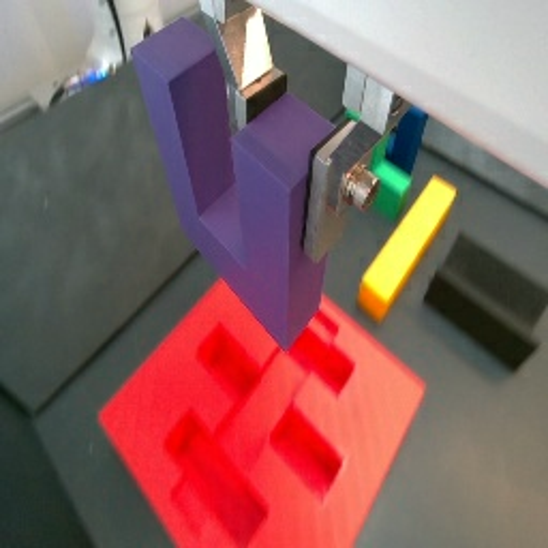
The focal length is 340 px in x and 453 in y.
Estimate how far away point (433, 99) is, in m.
0.067
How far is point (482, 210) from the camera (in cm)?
52.3
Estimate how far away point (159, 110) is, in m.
0.165
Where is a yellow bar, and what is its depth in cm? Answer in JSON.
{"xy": [382, 283], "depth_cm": 41.3}
